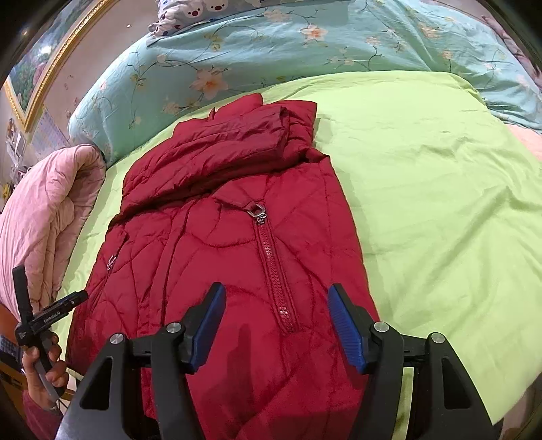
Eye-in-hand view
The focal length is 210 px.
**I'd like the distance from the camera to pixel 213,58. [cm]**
~39.4 centimeters

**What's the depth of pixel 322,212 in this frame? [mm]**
~191 millimeters

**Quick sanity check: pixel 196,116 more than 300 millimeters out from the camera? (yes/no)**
yes

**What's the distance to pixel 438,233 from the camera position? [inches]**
~6.0 inches

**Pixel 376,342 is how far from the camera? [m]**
~0.067 meters

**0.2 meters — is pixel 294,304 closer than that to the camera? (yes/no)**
yes

